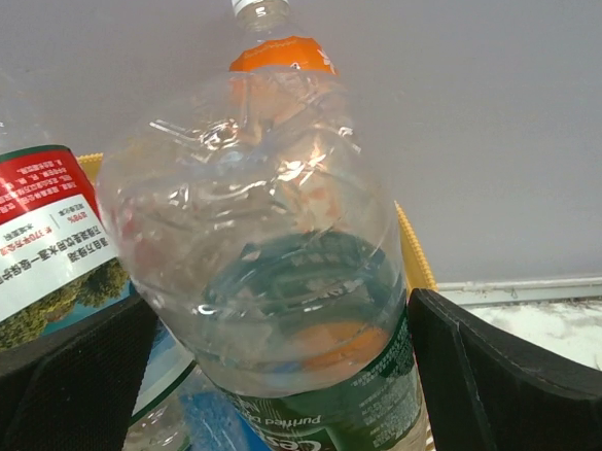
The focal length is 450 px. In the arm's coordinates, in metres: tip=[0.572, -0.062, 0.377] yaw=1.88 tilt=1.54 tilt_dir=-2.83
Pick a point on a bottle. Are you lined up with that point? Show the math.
Bottle: at (268, 274)
Where the gripper would land if it went straight down: (281, 299)
Offset right in the picture ≈ -0.003 m
Offset up in the picture ≈ -0.016 m, after correcting for the viewing angle (in raw pixels, the point is above the landing spot)
Picture right, in the arm's axes = (cos(yaw), sin(yaw)) = (cos(1.88), sin(1.88)) = (-0.304, 0.953)
Picture up, in the arm's axes = (-sin(yaw), cos(yaw)) = (-0.953, -0.304)
Move = offset right × picture right + offset up × picture up = -0.003 × (-0.304, 0.953) + (-0.016) × (-0.953, -0.304) = (0.016, 0.002) m
Goal = tip + move = (0.572, -0.062) + (0.016, 0.002) = (0.588, -0.060) m
Length of the move = √(0.016² + 0.002²) = 0.016 m
Lined up (within 0.02 m)? 0.016 < 0.02, so yes
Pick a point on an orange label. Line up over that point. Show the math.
Orange label: at (297, 53)
Where the gripper would land if it went straight down: (281, 299)
Offset right in the picture ≈ 0.005 m
Offset up in the picture ≈ 0.132 m
Picture right, in the arm's axes = (cos(yaw), sin(yaw)) = (cos(1.88), sin(1.88)) = (-0.304, 0.953)
Picture up, in the arm's axes = (-sin(yaw), cos(yaw)) = (-0.953, -0.304)
Move = offset right × picture right + offset up × picture up = 0.005 × (-0.304, 0.953) + 0.132 × (-0.953, -0.304) = (-0.127, -0.035) m
Goal = tip + move = (0.572, -0.062) + (-0.127, -0.035) = (0.445, -0.097) m
Length of the move = √((-0.127)² + (-0.035)²) = 0.132 m
Already lined up (within 0.02 m)? 0.132 ≥ 0.02, so no
